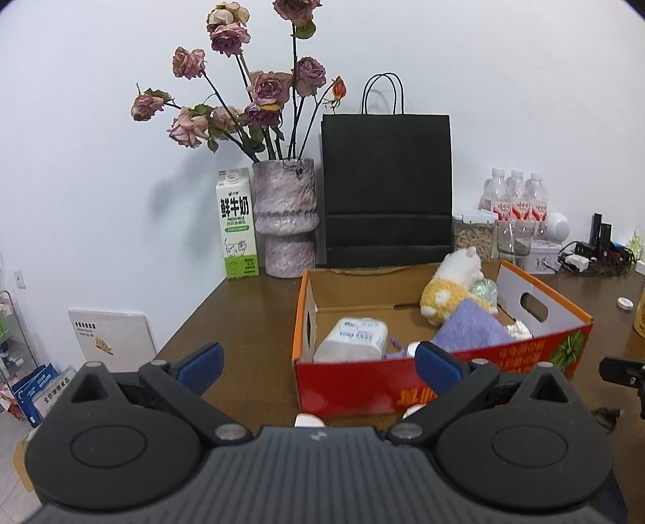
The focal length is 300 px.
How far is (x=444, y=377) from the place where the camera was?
0.359 ft

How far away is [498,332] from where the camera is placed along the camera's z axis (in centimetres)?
28.9

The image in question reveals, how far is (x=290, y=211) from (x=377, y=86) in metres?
0.358

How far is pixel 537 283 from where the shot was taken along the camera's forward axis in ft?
1.127

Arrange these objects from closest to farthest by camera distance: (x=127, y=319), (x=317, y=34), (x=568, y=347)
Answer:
(x=568, y=347), (x=317, y=34), (x=127, y=319)

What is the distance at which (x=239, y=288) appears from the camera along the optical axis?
0.580 metres

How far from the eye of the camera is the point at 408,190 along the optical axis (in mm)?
548

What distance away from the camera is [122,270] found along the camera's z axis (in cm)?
77.7

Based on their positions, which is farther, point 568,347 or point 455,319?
point 455,319

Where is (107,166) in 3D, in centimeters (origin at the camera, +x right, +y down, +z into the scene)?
(-61.6, -30.0, 67.7)

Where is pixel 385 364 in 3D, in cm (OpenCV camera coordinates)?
(5.2, 7.5, 22.6)

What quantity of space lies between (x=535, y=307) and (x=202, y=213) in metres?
0.728

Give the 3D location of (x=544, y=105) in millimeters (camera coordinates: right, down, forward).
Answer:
(592, -434, 539)

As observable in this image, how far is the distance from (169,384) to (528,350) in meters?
0.287

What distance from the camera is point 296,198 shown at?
0.562 meters

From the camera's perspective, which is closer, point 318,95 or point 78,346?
point 318,95

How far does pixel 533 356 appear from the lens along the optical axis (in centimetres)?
23.1

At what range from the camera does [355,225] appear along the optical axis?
0.577 metres

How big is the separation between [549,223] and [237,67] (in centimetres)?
86.2

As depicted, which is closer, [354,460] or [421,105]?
[354,460]

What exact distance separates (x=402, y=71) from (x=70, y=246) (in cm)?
112.6

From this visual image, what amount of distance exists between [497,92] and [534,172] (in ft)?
0.743

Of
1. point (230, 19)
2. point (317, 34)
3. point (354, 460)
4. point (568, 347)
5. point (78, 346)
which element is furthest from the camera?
point (78, 346)
